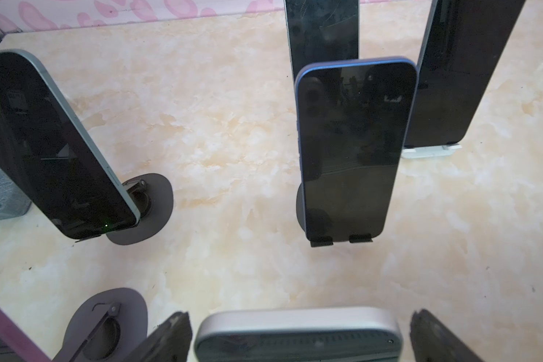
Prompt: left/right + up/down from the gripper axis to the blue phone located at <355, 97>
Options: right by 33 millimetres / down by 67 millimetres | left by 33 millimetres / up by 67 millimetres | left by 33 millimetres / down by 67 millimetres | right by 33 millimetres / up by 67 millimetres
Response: right by 33 millimetres / up by 67 millimetres

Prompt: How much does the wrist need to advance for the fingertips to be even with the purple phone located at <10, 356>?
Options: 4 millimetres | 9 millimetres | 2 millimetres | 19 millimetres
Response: 19 millimetres

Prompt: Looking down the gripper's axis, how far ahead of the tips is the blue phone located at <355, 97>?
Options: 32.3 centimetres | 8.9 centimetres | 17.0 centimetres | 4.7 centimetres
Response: 8.9 centimetres

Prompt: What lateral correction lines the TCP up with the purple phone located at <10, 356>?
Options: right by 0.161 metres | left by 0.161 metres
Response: left by 0.161 metres

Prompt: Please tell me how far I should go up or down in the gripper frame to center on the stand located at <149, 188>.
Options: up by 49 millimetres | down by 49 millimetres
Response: down by 49 millimetres

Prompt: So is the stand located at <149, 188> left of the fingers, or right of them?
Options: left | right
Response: left

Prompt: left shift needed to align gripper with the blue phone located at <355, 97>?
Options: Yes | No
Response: No

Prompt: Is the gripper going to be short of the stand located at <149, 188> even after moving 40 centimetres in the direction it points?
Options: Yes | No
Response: No

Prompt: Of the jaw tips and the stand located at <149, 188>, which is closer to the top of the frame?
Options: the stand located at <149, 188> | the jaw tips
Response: the stand located at <149, 188>

